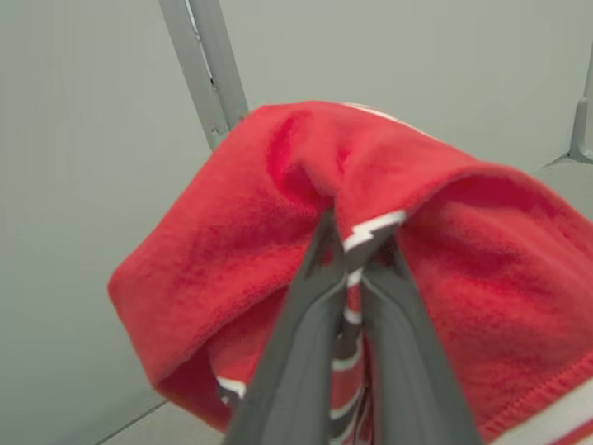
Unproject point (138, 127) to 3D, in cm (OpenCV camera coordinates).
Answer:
(-17.0, -10.4, 45.2)

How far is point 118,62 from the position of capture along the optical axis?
419mm

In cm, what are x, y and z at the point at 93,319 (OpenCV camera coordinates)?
(-24.2, 11.6, 51.8)

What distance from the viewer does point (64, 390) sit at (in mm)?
536

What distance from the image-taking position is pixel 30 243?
452mm

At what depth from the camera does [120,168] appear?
0.46 meters

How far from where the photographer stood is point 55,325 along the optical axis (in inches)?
19.76

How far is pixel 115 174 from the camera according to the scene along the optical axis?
0.46 metres

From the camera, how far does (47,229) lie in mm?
454

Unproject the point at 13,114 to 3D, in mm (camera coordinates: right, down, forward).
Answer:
(-265, -102, 395)

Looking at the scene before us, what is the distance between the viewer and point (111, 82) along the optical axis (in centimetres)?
42.4

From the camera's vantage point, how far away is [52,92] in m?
0.40
